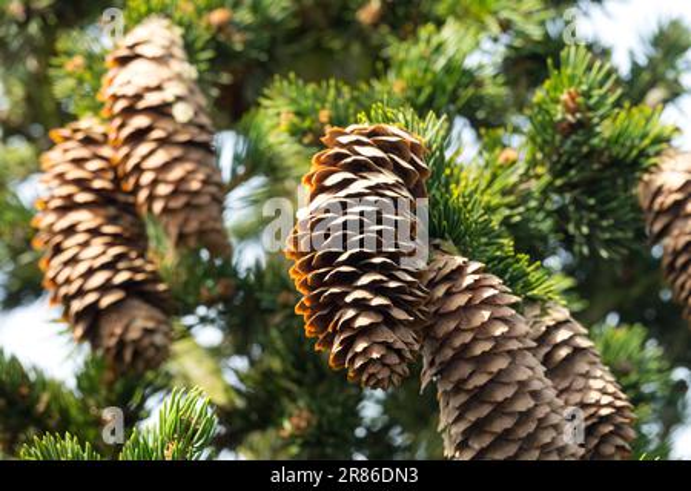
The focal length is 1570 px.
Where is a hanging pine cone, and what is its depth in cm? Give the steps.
Location: (363, 253)
Opposite edges: (363, 128), (363, 382)
Apparent size = 382 - 128 = 254 px
Real size ≈ 10.0 cm
Depth = focal length * real size / apparent size = 1570 * 10.0 / 254 = 61.8 cm
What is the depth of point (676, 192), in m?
0.710
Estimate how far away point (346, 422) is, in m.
0.775
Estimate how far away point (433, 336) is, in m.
0.631
